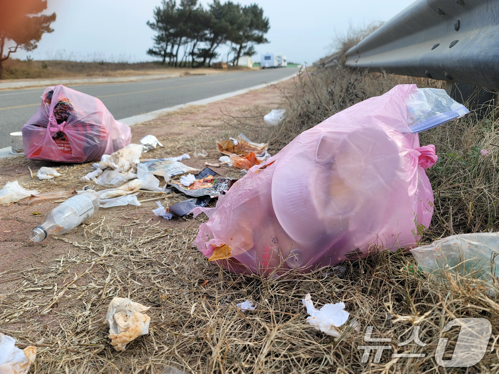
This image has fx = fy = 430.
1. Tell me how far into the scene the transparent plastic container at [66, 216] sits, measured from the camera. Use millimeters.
974 millimeters
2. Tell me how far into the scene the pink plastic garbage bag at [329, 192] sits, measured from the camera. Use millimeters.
704 millimeters
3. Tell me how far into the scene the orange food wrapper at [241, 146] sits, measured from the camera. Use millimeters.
1545 millimeters
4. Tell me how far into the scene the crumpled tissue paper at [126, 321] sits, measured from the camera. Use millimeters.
656 millimeters
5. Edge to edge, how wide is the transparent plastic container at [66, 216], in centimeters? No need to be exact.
6 centimeters
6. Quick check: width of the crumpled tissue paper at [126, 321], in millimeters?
65 millimeters
